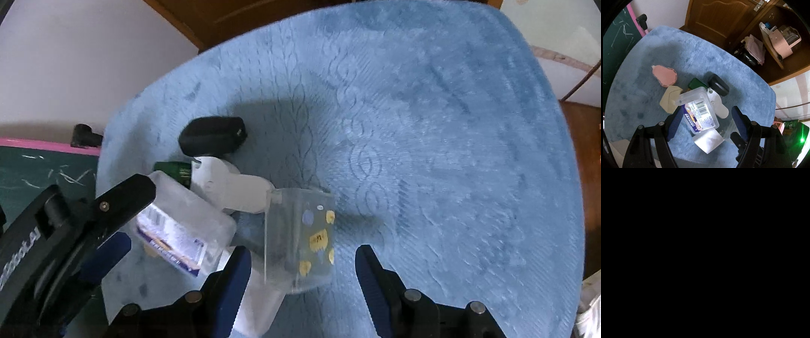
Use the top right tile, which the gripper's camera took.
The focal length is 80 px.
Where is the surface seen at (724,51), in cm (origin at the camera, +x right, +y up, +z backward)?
(6.2, 12.4, -25.4)

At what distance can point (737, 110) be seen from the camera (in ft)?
0.317

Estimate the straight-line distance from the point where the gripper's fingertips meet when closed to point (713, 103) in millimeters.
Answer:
50

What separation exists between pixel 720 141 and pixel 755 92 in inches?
8.04

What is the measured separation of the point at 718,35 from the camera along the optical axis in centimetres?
99.0

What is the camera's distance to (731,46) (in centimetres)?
105.9

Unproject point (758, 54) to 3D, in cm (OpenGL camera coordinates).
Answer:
(54.3, 33.8, -65.1)

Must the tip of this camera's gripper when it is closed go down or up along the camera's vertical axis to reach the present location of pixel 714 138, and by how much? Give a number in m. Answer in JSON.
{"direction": "down", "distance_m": 0.078}

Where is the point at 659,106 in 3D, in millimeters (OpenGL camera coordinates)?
(-108, -46, -156)

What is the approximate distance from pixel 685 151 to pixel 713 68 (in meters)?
0.239

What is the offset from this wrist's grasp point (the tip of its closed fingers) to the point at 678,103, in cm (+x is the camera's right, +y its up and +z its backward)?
(-4.7, 0.6, 0.5)

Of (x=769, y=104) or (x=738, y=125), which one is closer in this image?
(x=738, y=125)

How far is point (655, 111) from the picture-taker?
0.493ft

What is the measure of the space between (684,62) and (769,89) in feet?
1.213

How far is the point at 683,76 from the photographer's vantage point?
190mm

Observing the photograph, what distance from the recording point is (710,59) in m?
0.225

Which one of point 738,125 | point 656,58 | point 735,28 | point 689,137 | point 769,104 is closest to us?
point 738,125

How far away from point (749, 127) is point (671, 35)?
0.308 metres

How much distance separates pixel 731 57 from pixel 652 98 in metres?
0.266

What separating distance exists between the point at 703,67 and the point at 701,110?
0.404 feet

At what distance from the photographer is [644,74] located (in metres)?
0.159

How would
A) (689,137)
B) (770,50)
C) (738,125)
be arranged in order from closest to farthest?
(738,125)
(689,137)
(770,50)

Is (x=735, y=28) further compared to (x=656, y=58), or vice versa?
(x=735, y=28)

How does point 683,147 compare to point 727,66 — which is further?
point 727,66

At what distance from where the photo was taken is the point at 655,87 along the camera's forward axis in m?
0.163

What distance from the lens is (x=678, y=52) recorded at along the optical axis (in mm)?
202

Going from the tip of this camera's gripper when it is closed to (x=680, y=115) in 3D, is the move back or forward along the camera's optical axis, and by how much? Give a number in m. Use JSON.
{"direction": "back", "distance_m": 0.032}
